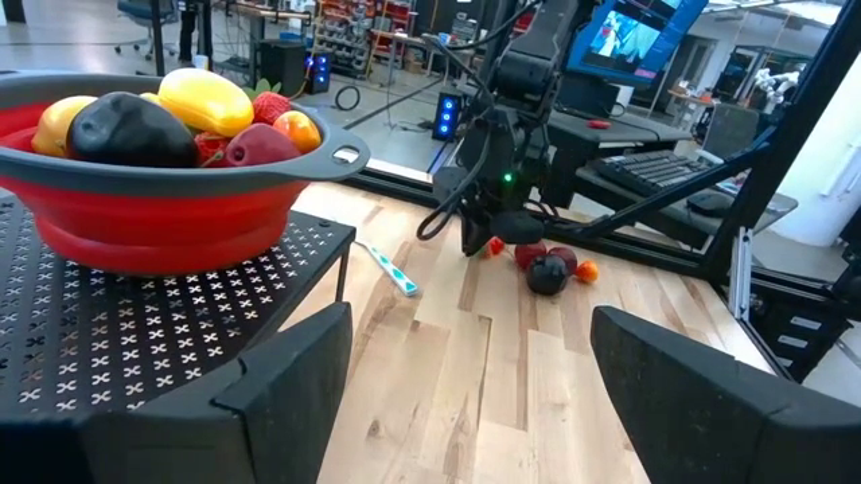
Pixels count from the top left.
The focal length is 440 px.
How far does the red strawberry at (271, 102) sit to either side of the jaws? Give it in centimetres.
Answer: Left 12.1 centimetres
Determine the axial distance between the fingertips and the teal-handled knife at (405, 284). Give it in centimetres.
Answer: Approx. 29.8 centimetres
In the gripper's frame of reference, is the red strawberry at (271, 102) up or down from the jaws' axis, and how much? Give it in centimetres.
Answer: Up 4.6 centimetres
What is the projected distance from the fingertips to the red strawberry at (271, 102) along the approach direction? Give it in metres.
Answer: Approx. 0.210 metres
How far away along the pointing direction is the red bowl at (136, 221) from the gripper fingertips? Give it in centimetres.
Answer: Approx. 9.0 centimetres
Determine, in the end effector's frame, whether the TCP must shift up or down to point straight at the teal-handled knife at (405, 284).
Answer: Down
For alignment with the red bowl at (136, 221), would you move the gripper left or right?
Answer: Left
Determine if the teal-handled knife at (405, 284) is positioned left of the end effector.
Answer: Yes
